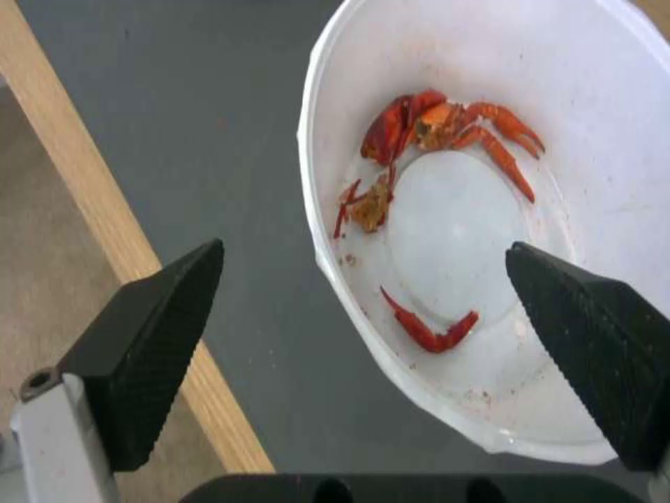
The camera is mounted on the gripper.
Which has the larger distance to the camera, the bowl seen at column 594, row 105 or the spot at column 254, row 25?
the spot at column 254, row 25
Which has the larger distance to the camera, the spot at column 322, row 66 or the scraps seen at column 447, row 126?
the scraps seen at column 447, row 126
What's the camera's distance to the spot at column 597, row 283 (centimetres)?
8.9 centimetres
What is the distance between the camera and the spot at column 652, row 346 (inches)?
2.8 inches
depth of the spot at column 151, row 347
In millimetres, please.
77 millimetres
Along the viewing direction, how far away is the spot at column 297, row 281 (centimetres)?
24.2 centimetres
